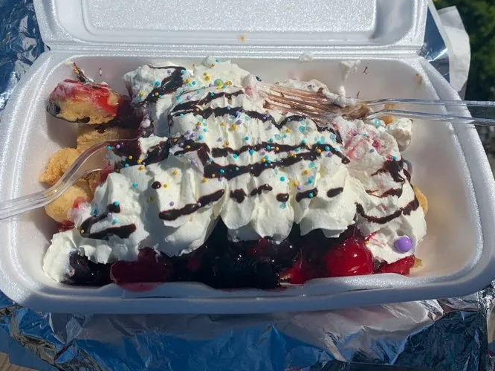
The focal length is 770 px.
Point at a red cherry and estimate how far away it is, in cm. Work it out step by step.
Pixel: (141, 269)
Opposite edges: (111, 273), (169, 265)
Size in pixels = √((169 − 111)² + (273 − 265)²) = 59 px
Physical size ≈ 2.5 cm
Depth = focal length × physical size ÷ size in pixels = 770 × 2.5 ÷ 59 = 32.6 cm
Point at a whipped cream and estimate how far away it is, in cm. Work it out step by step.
Pixel: (241, 173)
Opposite edges: (73, 213), (405, 167)
Size in pixels = √((405 − 73)² + (213 − 167)²) = 335 px
Physical size ≈ 14.7 cm
Depth = focal length × physical size ÷ size in pixels = 770 × 14.7 ÷ 335 = 33.8 cm
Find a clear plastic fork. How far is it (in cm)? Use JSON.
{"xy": [429, 110], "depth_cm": 38.1}
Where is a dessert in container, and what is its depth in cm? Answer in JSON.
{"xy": [251, 7], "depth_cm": 41.7}
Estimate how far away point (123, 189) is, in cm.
33.1
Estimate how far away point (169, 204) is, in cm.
32.1
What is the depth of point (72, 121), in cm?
36.9
